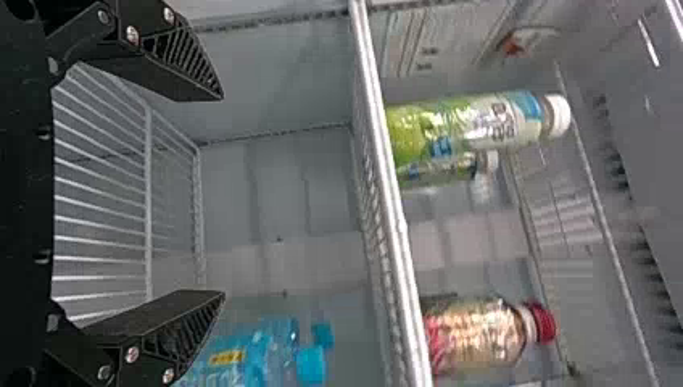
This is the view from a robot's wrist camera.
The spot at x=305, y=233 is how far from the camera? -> 619 millimeters.
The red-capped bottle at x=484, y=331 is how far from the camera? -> 296 millimeters.
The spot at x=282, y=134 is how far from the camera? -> 630 millimeters.
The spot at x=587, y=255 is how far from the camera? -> 495 millimeters.
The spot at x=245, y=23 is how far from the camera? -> 353 millimeters.
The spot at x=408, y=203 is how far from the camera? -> 619 millimeters.
